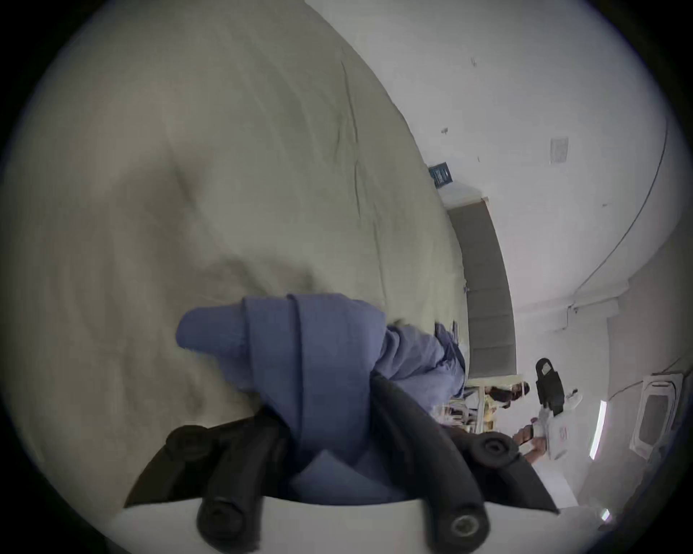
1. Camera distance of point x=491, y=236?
~106.3 cm
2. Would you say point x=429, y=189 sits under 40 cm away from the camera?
no
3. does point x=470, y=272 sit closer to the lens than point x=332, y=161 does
no
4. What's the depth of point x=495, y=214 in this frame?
~136.4 cm
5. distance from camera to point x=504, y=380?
~78.7 cm
